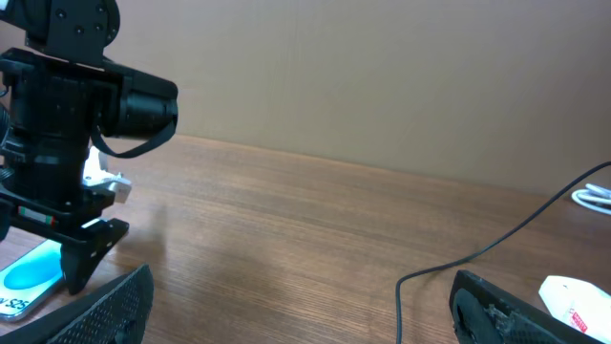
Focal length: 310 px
(1) I need the approach-axis distance from the fingertips to the phone. No need to be exact. Tell me briefly.
Solution: 16 cm forward.
(2) I need to line up with the phone. How far sideways? No need to be exact. Tell me briefly.
Solution: For the phone: 27 cm to the left.
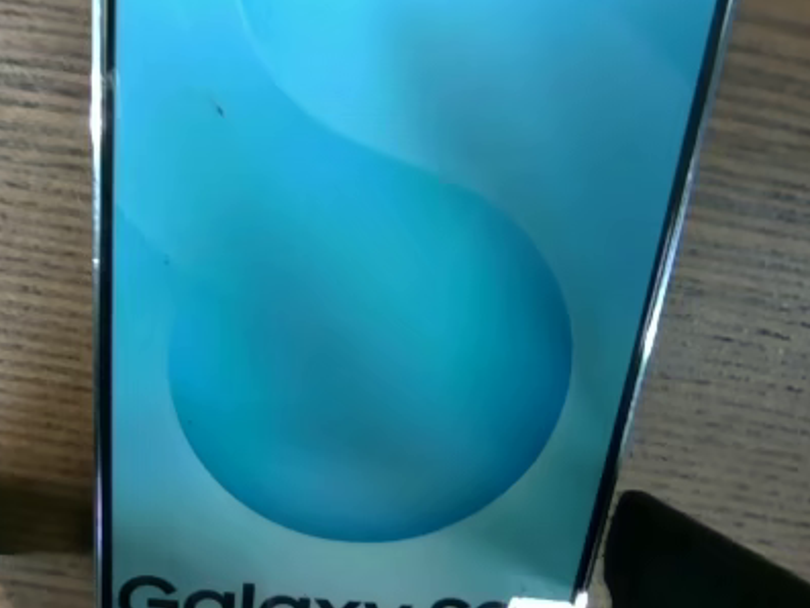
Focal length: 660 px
(3) I need to line up with the phone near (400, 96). How far sideways? No need to be exact. Tell me briefly.
Solution: For the phone: 1 cm to the right.
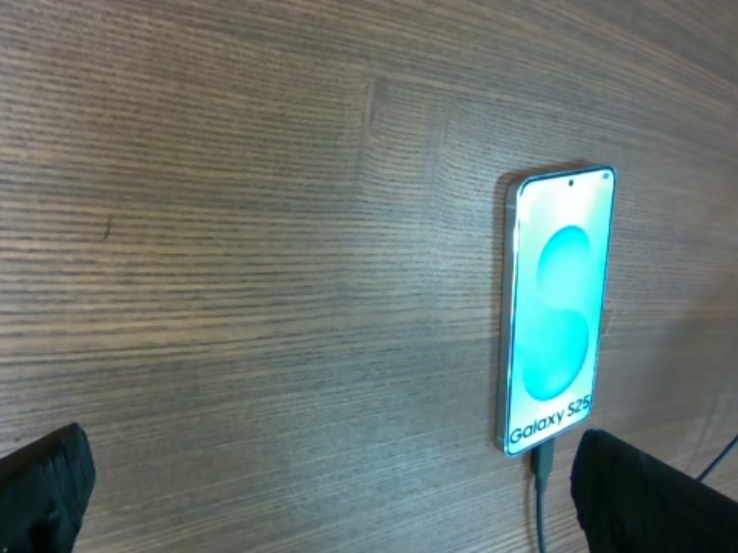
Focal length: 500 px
(4) I need to line up with the phone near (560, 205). How far sideways? No need to be exact. Tell me briefly.
Solution: For the phone: 10 cm to the right.
